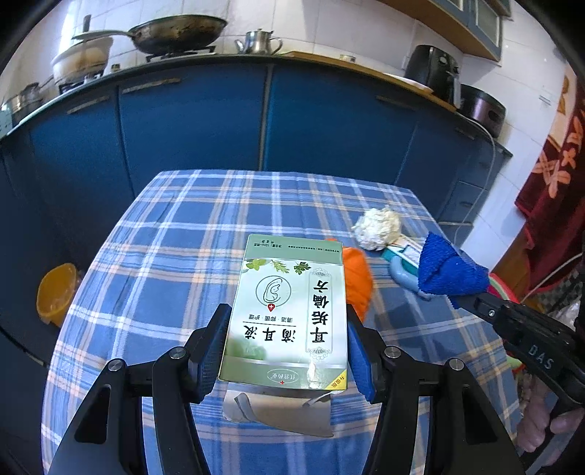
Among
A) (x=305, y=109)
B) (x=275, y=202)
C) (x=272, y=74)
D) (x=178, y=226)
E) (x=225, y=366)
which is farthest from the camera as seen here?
(x=305, y=109)

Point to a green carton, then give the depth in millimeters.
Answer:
[288,314], 102 millimeters

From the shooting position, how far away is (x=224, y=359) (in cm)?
9.0

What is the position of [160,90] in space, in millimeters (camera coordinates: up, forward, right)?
(369, 364, -295)

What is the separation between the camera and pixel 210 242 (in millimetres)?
261

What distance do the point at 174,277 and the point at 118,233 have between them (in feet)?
0.43

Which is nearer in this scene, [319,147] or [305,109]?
[305,109]

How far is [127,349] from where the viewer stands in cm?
15.1

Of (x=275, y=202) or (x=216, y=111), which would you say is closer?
(x=275, y=202)

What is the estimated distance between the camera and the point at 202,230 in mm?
276

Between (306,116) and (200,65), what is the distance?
0.967 ft

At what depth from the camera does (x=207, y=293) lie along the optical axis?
0.693ft

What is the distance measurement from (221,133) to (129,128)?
0.25 metres

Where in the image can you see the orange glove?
[358,285]

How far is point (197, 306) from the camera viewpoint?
19.8 centimetres

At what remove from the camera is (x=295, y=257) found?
0.398 ft

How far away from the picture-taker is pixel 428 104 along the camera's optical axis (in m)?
0.50

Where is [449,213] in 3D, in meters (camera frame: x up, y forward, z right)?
(0.179, 0.885, 0.792)

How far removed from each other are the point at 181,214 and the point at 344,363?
0.29m
